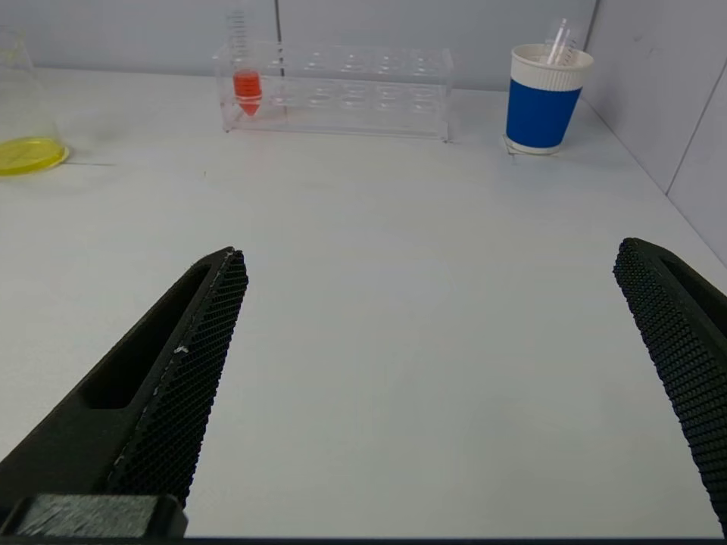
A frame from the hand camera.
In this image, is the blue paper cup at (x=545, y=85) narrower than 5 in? yes
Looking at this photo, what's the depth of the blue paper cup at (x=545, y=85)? The depth is 45.3 cm.
